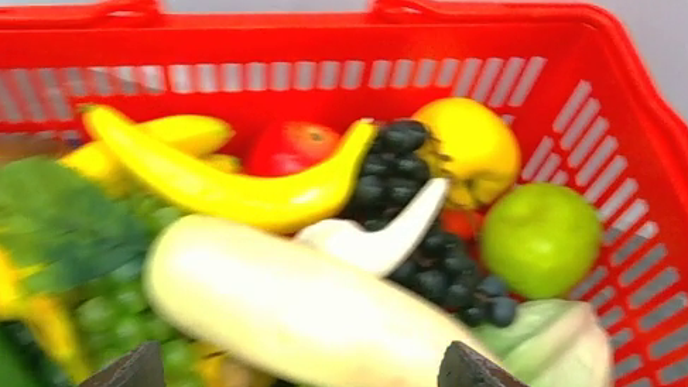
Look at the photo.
Query: how far till the fingertips are even with the white radish at (325, 325)
Result: 3.5 inches.
Query: Tell me whether the jaws would still fall short of the red fruit at (295, 144) once pushed 20 inches along their axis.
Result: No.
Query: Relative to my fingertips, how far to the side is the white radish at (325, 325)?
Result: Right by 0.4 inches.
